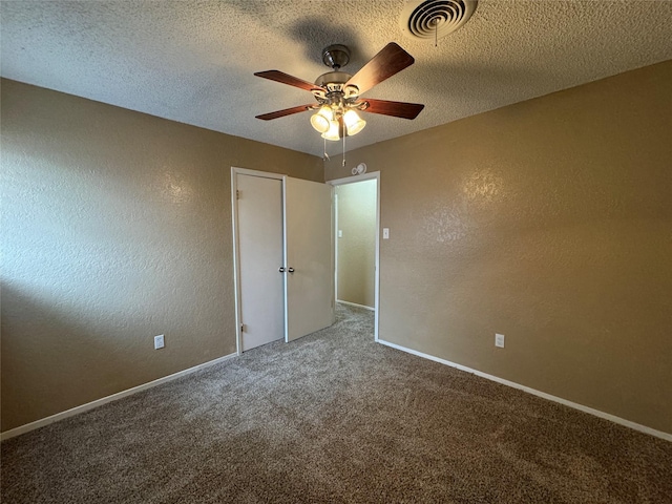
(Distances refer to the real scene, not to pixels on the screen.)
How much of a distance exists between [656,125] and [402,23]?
178 centimetres

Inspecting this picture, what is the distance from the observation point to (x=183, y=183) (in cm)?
250

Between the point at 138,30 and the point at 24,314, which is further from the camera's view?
the point at 24,314

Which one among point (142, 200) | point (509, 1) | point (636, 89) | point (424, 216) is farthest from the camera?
point (424, 216)

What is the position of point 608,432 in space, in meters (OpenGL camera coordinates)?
(1.83, -1.21, -1.79)

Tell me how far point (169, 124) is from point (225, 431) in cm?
256

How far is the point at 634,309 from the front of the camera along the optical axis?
5.91ft

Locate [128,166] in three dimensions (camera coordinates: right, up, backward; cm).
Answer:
(-171, 71, -220)

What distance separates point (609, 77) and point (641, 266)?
1.30m

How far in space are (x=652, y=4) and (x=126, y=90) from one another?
305 centimetres

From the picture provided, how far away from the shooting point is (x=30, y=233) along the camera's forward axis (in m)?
1.82

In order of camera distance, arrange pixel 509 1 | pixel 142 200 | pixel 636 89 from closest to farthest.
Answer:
1. pixel 509 1
2. pixel 636 89
3. pixel 142 200

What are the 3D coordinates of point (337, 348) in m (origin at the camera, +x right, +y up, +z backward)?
(0.02, -1.12, -3.10)

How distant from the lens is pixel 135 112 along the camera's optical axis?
222cm

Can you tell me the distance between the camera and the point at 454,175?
2572mm

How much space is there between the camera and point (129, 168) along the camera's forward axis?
2.20 m

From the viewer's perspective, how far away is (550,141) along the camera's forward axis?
2055mm

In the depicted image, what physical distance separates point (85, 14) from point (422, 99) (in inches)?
80.5

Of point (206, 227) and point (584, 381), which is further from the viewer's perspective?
point (206, 227)

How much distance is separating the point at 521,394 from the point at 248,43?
318cm

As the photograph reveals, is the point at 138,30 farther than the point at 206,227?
No

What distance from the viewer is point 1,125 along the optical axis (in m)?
1.72

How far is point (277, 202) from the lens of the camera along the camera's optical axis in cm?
324
